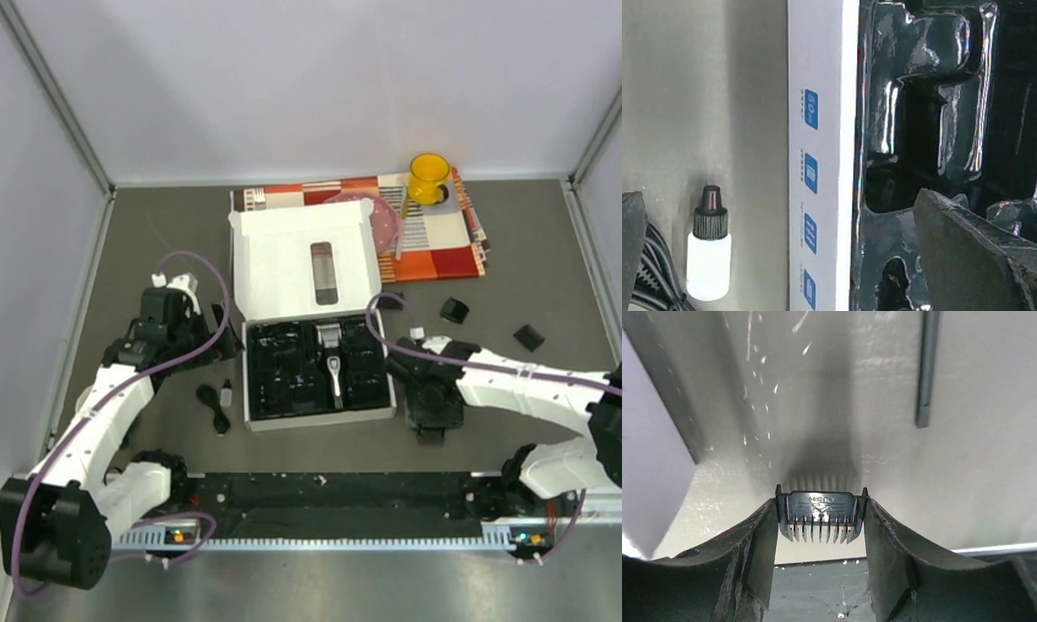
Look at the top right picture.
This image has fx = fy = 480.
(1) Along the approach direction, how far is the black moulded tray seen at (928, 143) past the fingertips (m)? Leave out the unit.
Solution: 0.074
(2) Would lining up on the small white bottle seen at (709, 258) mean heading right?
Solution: No
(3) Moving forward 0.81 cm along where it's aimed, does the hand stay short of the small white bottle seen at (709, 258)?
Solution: Yes
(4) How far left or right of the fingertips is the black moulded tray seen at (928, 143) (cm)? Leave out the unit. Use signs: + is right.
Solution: 7.6
